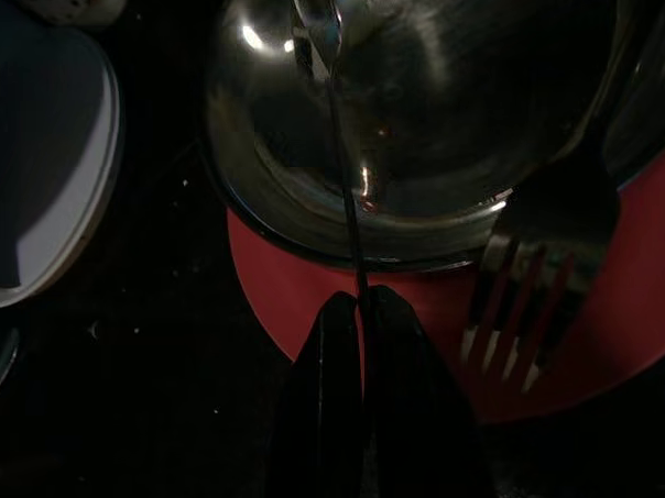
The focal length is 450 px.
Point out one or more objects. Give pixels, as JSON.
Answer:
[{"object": "spoon", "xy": [341, 156]}]

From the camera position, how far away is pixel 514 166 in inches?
6.22

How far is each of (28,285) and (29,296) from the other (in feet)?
0.097

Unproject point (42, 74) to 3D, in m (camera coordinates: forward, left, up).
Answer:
(0.338, 0.221, 0.133)

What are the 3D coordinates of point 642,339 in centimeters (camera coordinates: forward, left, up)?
(13.7, -9.5, -2.8)

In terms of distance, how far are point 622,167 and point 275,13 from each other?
142 millimetres

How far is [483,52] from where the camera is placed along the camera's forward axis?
17.4 centimetres

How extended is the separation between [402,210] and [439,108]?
41 mm

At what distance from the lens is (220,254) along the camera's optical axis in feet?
0.820

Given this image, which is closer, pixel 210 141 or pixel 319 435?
pixel 319 435

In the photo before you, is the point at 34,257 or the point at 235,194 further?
the point at 34,257

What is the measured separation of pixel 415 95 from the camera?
17.1 cm

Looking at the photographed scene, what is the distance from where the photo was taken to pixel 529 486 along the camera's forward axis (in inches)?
6.13

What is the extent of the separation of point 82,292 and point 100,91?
0.141m

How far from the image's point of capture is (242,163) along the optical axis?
0.181 meters

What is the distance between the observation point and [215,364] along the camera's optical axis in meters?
0.233

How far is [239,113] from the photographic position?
0.188 meters

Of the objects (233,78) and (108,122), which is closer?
(233,78)
